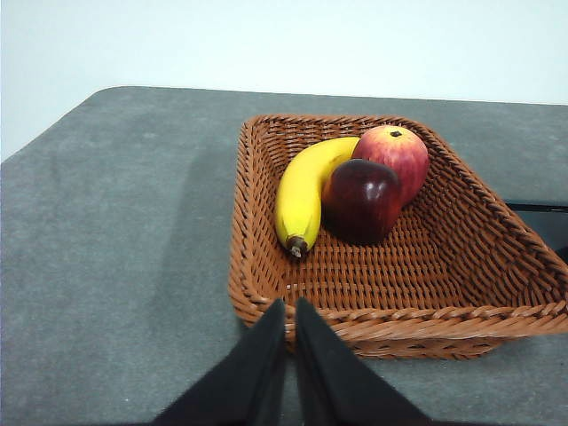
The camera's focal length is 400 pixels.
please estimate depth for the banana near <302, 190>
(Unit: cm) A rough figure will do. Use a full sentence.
The camera is separated from the banana near <302, 190> by 32 cm.
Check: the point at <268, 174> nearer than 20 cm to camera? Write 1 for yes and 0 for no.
0
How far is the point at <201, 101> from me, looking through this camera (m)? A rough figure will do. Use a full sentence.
The z-distance from the camera to the point at <201, 101> is 0.65 m.
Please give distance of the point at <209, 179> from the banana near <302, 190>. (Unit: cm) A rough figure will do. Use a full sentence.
The estimated distance from the banana near <302, 190> to the point at <209, 179> is 15 cm.
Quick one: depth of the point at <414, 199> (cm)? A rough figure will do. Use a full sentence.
The point at <414, 199> is at a depth of 38 cm.
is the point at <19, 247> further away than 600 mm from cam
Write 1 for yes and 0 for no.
0
